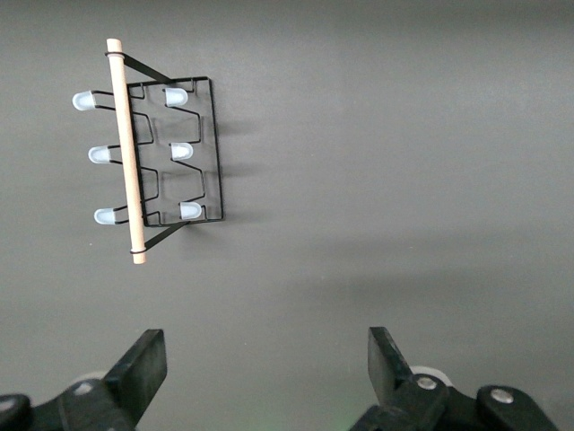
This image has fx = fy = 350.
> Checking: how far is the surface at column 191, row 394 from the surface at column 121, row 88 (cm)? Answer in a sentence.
The surface at column 191, row 394 and the surface at column 121, row 88 are 54cm apart.
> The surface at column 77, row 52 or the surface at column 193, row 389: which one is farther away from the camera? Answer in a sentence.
Between the surface at column 193, row 389 and the surface at column 77, row 52, the one that lies farther from the camera is the surface at column 193, row 389.
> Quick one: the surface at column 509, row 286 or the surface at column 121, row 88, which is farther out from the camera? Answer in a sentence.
Seen from the camera, of the surface at column 121, row 88 and the surface at column 509, row 286 the further one is the surface at column 509, row 286.
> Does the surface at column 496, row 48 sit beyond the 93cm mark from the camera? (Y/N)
N
